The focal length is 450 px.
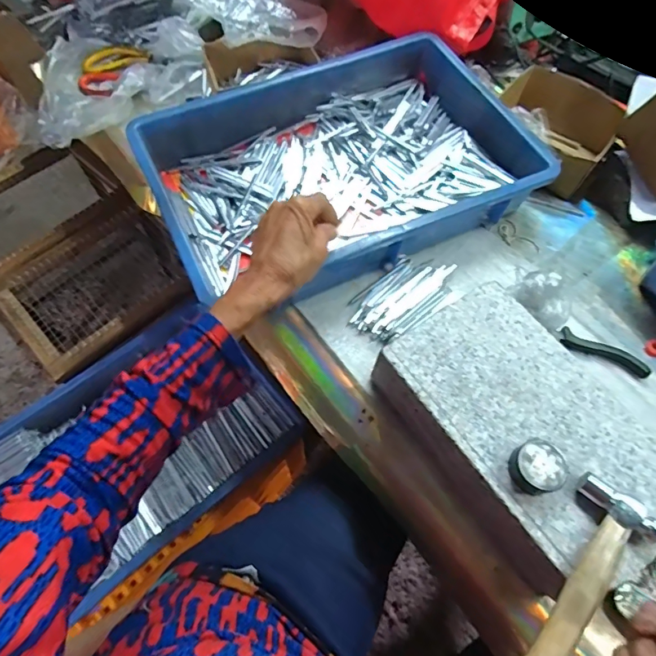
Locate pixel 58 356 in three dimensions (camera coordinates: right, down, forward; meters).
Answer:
(-0.444, 0.047, 0.743)

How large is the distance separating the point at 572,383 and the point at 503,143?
337 millimetres

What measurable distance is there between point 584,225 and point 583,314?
0.451 feet

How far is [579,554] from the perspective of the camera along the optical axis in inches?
12.96

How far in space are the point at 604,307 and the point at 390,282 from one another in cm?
25.2

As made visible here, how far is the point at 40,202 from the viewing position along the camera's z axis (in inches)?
52.42

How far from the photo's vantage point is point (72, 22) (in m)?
0.820

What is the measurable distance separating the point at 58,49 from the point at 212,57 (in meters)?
0.264

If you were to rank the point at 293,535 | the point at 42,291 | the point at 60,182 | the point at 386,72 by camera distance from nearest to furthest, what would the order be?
the point at 293,535
the point at 386,72
the point at 42,291
the point at 60,182

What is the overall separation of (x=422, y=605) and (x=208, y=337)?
77.3 centimetres

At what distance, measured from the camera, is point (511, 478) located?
35.9 cm

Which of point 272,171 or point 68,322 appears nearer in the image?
point 272,171

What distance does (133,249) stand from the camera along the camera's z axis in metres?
1.115

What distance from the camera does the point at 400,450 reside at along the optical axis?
44.7 centimetres

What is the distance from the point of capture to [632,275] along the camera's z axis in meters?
0.550

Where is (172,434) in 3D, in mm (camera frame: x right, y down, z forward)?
(-115, 79, 334)

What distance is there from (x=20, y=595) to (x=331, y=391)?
314 mm

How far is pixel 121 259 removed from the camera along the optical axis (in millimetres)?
1110

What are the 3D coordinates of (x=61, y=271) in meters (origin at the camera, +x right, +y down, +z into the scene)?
(-0.603, -0.128, 1.022)

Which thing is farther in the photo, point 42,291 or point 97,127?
point 42,291

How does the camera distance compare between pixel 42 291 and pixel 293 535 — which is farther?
pixel 42 291

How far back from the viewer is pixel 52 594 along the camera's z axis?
22.7 centimetres

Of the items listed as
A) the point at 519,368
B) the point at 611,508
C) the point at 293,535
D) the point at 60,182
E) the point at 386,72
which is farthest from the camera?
the point at 60,182
